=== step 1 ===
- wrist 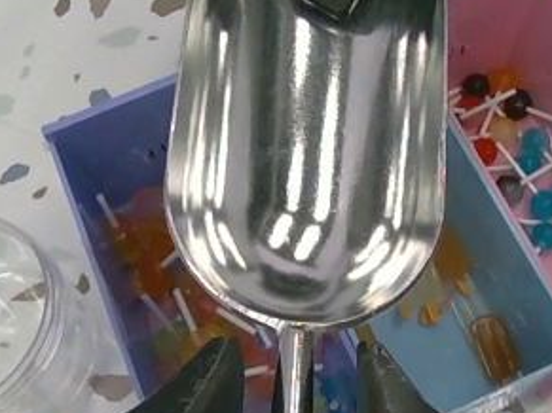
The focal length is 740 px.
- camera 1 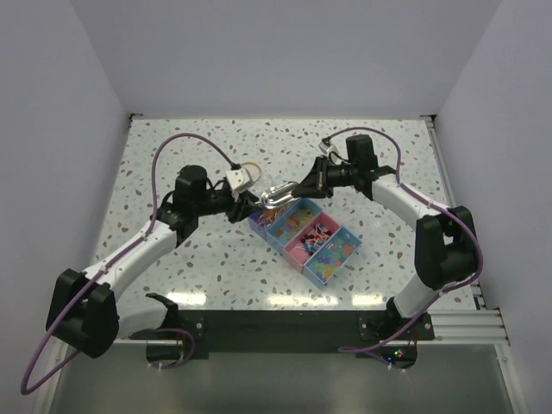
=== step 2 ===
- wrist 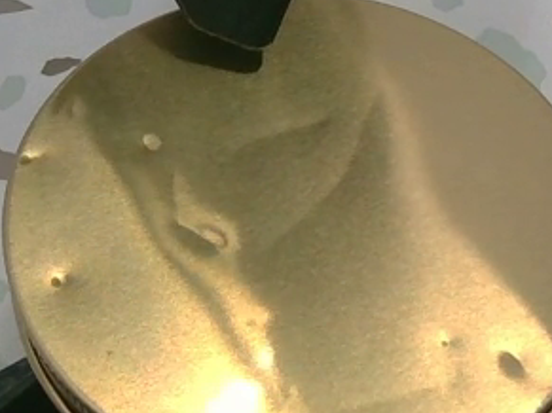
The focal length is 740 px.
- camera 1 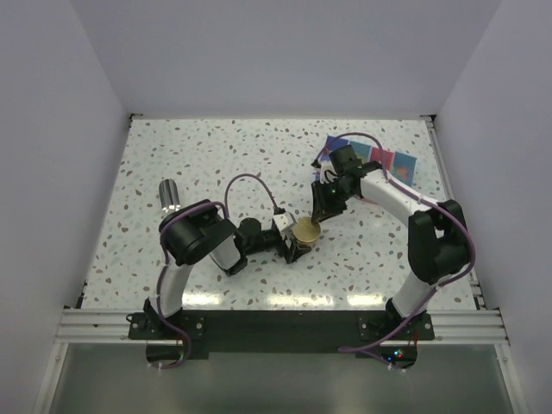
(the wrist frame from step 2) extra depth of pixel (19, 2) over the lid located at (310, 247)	4.7 inches
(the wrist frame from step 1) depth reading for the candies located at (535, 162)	13.6 inches
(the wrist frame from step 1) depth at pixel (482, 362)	12.2 inches
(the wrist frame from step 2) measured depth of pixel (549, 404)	3.3 inches
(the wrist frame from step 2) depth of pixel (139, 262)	3.7 inches
